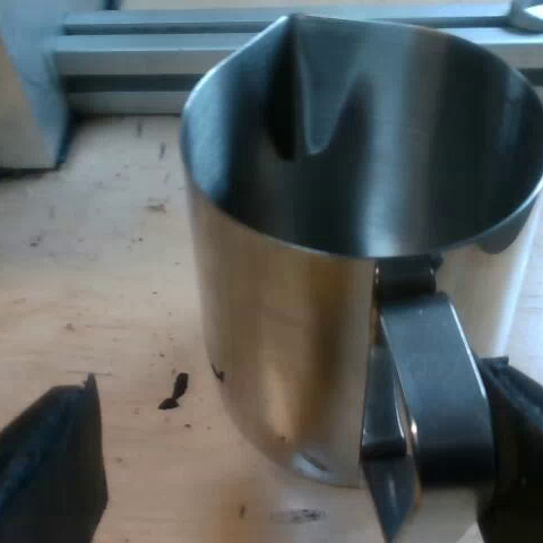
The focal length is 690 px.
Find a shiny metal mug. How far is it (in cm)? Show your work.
Position in the image: (368, 158)
Edges: (304, 473), (388, 24)
Size in pixels = √((388 − 304)² + (473 − 24)²) = 457 px
Physical size ≈ 11.4 cm
Depth = focal length × physical size ÷ size in pixels = 690 × 11.4 ÷ 457 = 17.2 cm
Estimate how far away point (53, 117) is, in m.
0.266
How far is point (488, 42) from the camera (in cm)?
26.0
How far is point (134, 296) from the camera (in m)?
0.231
